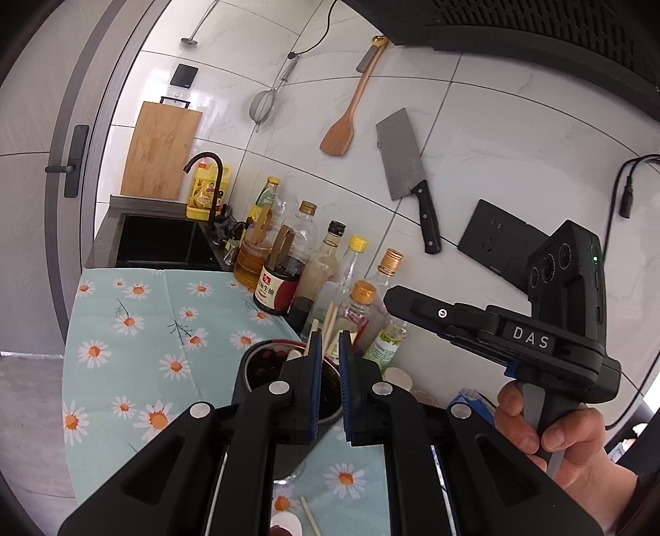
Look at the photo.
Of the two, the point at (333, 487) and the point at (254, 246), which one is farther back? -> point at (254, 246)
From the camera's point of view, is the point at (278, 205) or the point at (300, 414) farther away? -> point at (278, 205)
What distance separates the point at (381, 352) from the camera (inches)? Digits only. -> 15.8
